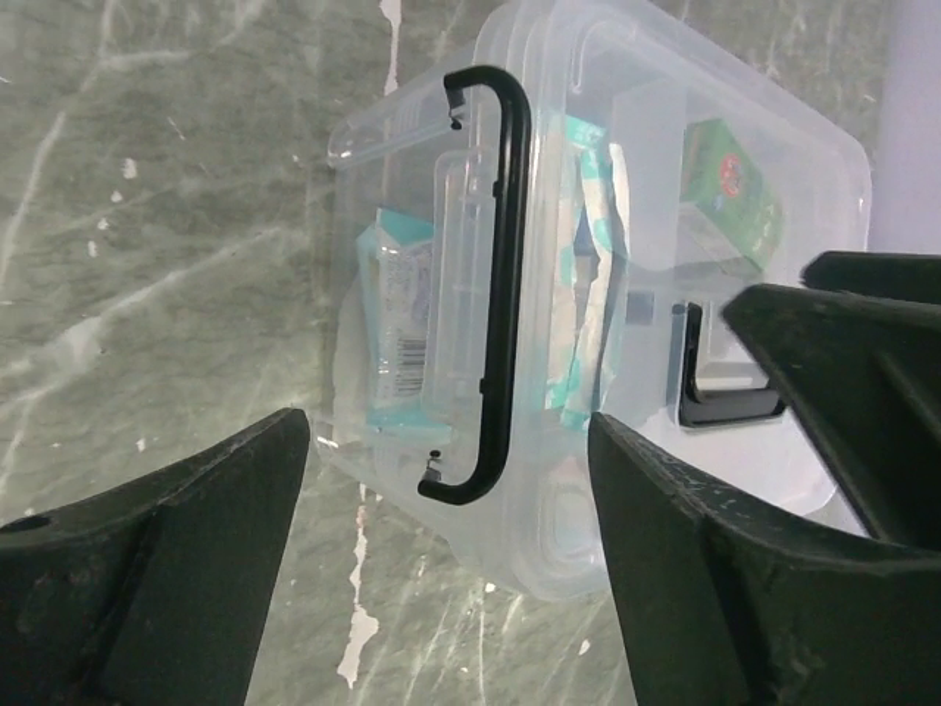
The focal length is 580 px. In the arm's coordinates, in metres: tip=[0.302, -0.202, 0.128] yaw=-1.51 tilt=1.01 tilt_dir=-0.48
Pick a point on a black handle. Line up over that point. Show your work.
Black handle: at (510, 187)
Where the gripper would land: (473, 429)
Error right in the image ≈ 0.000 m
Error up in the image ≈ 0.060 m
Image right, in the arm's axes = (cos(yaw), sin(yaw)) = (cos(-1.51), sin(-1.51)) = (0.061, -0.998)
Image up, in the arm's axes = (-sin(yaw), cos(yaw)) = (0.998, 0.061)
Move = error right × image right + error up × image up = 0.000 × (0.061, -0.998) + 0.060 × (0.998, 0.061) = (0.060, 0.004) m
New position = tip + move = (0.302, -0.202) + (0.060, 0.004) = (0.362, -0.198) m
Length of the move = √(0.060² + 0.004²) = 0.060 m
Lined up before the move (within 0.02 m)? 0.060 ≥ 0.02, so no
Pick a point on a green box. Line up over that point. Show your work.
Green box: at (730, 209)
Where the gripper would land: (473, 429)
Error right in the image ≈ 0.109 m
Error up in the image ≈ 0.069 m
Image right, in the arm's axes = (cos(yaw), sin(yaw)) = (cos(-1.51), sin(-1.51)) = (0.061, -0.998)
Image up, in the arm's axes = (-sin(yaw), cos(yaw)) = (0.998, 0.061)
Move = error right × image right + error up × image up = 0.109 × (0.061, -0.998) + 0.069 × (0.998, 0.061) = (0.076, -0.105) m
New position = tip + move = (0.302, -0.202) + (0.076, -0.105) = (0.378, -0.307) m
Length of the move = √(0.076² + (-0.105)²) = 0.130 m
Lined up before the move (within 0.02 m)? 0.130 ≥ 0.02, so no
